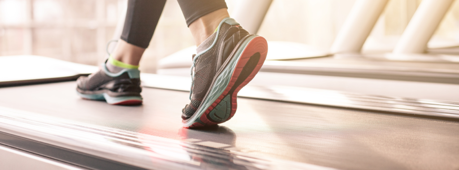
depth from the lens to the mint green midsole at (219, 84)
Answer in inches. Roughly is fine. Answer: About 28 inches from the camera.
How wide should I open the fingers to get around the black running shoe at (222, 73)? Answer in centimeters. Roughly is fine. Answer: 11 centimeters or so.
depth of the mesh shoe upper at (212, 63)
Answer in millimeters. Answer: Approximately 735 millimeters.
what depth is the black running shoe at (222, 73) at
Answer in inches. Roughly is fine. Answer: Its depth is about 28 inches.
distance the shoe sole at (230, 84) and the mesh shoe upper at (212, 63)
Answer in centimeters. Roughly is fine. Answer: Around 7 centimeters.
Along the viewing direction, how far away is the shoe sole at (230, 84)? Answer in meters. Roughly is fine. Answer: It's about 0.70 meters away.
